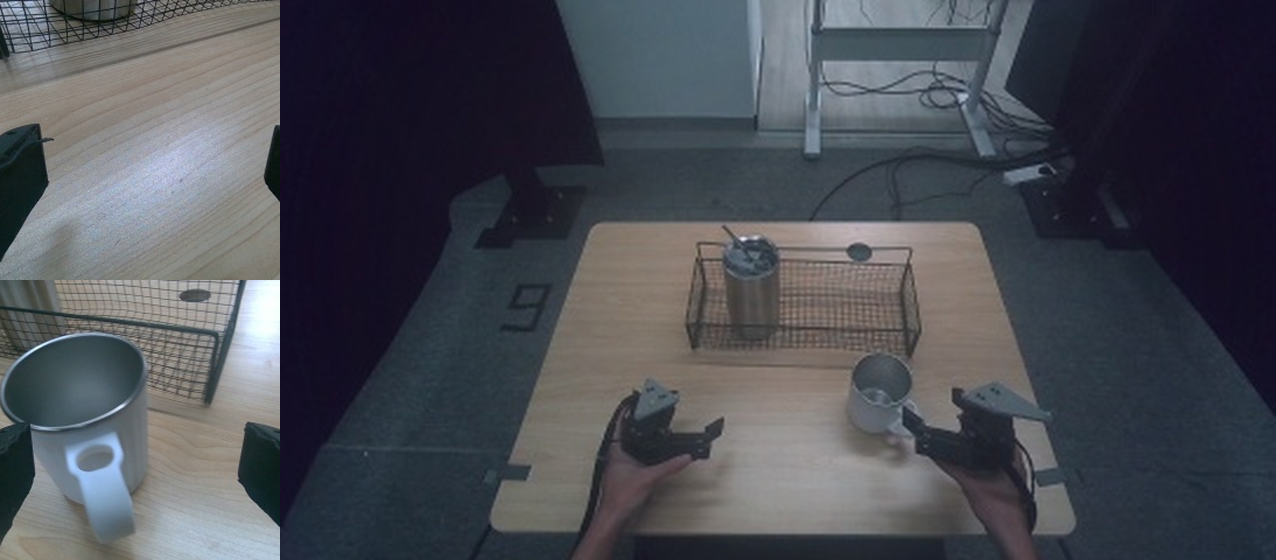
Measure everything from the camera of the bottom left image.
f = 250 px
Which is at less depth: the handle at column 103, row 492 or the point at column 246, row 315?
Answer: Looks like the handle at column 103, row 492.
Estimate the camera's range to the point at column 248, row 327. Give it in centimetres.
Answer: About 34.7 cm from the camera.
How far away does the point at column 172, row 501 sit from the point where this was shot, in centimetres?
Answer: It's about 19.8 cm away.
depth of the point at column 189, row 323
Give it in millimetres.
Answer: That's 363 mm.
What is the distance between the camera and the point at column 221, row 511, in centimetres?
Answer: Somewhere near 19.1 cm.
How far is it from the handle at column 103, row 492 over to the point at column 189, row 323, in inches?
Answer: It's about 12.4 in.
